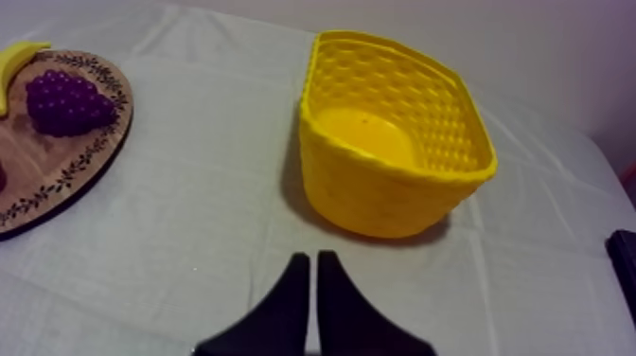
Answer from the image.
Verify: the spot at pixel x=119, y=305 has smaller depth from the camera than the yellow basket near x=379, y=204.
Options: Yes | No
Yes

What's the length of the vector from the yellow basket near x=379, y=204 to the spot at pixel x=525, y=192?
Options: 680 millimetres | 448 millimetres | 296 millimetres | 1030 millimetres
296 millimetres

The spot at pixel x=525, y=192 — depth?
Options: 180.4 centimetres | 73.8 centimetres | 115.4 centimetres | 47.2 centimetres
47.2 centimetres

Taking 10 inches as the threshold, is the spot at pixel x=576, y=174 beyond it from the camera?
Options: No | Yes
Yes

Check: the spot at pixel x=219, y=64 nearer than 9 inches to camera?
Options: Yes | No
No

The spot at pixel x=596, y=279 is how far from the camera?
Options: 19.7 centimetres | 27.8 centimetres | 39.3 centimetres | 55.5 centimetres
39.3 centimetres

